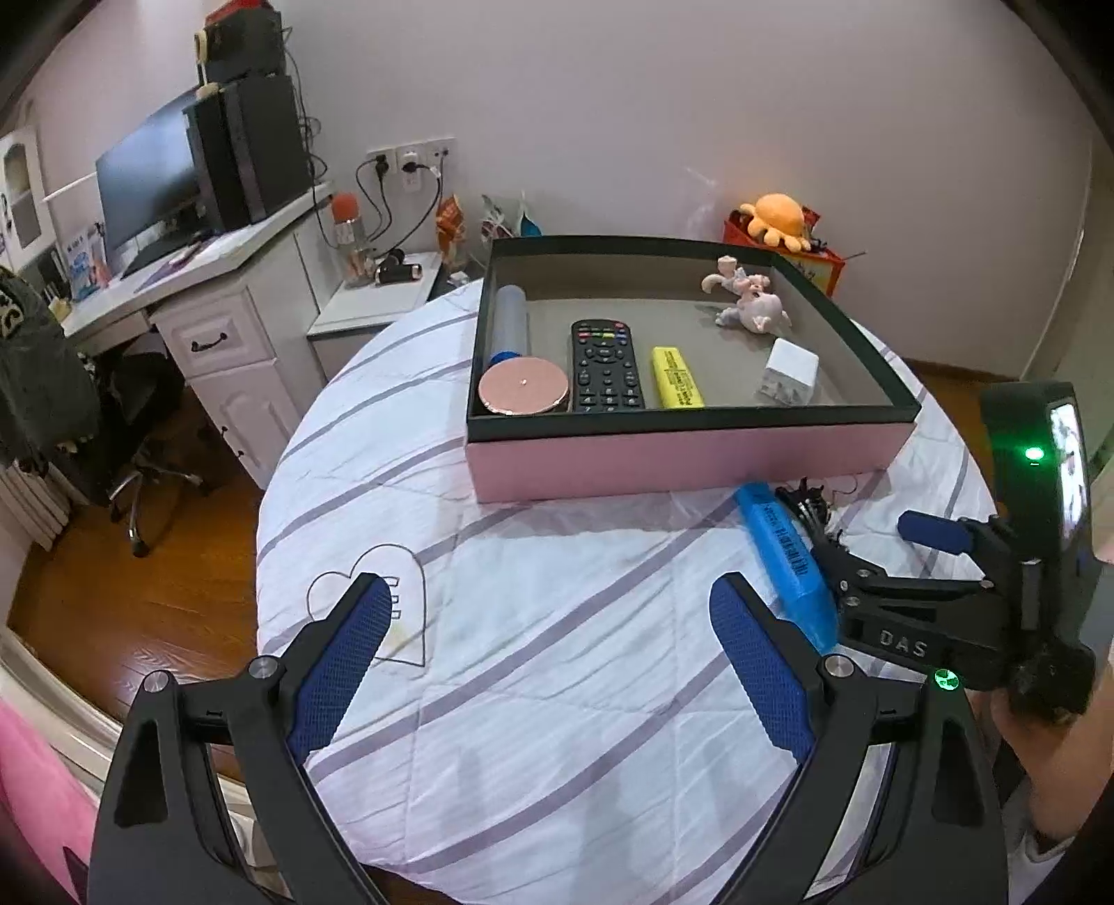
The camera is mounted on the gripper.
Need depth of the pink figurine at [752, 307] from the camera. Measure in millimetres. ~308 mm
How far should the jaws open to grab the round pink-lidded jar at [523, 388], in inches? ~1.7 in
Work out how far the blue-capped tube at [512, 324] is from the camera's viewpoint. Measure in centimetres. ~29.7 cm
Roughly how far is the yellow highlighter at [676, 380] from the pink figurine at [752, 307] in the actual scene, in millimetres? ~121 mm
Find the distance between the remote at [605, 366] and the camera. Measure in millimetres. ~274 mm
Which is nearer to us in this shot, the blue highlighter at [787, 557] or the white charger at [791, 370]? The blue highlighter
